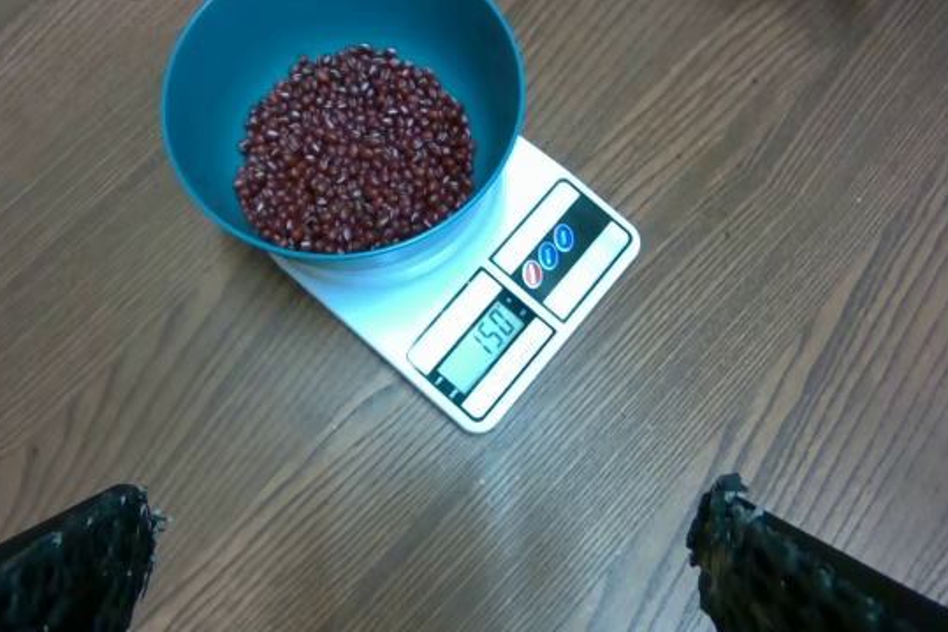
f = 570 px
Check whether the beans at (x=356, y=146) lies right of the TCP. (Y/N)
N.
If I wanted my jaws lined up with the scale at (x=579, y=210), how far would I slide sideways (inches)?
Right by 3.4 inches.
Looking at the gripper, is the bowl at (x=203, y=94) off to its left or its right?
Left.
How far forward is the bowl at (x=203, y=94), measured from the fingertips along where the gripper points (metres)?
0.233 metres.
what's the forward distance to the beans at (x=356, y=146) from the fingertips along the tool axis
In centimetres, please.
24.5 centimetres.
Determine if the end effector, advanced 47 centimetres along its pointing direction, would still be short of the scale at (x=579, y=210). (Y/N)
N.
